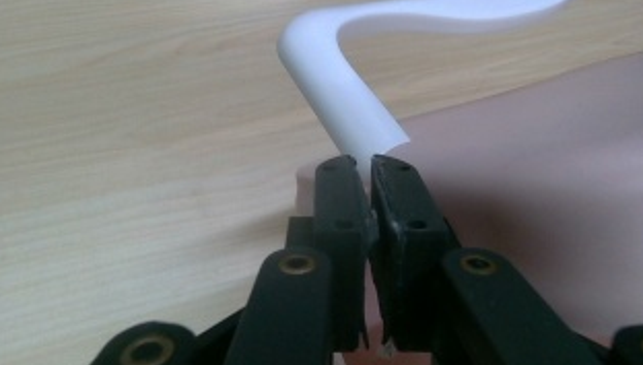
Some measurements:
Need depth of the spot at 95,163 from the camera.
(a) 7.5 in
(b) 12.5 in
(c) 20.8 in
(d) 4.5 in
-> (b) 12.5 in
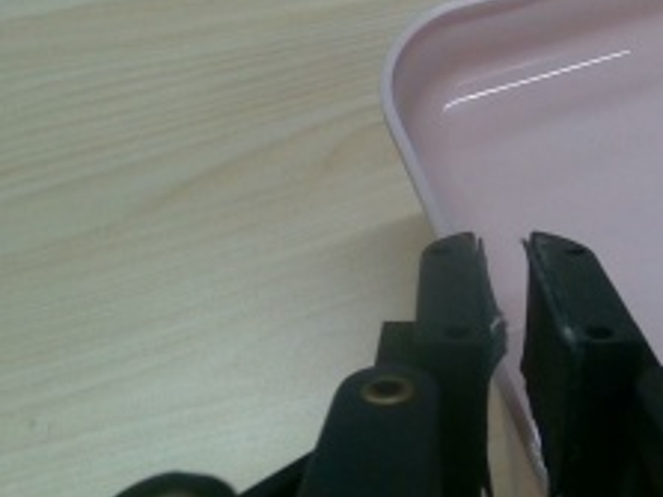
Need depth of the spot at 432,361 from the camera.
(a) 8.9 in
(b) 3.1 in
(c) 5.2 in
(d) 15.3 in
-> (b) 3.1 in
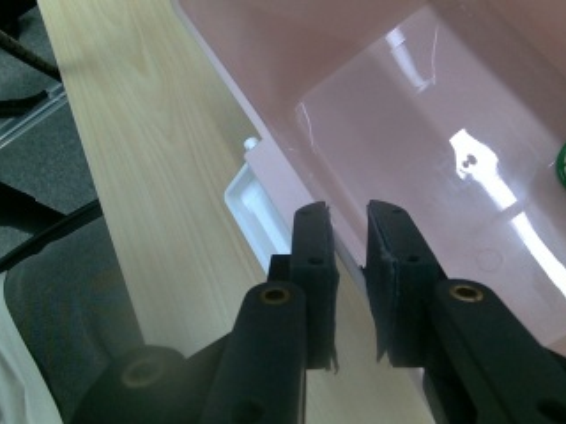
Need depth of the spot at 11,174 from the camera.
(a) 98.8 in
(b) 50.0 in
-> (b) 50.0 in
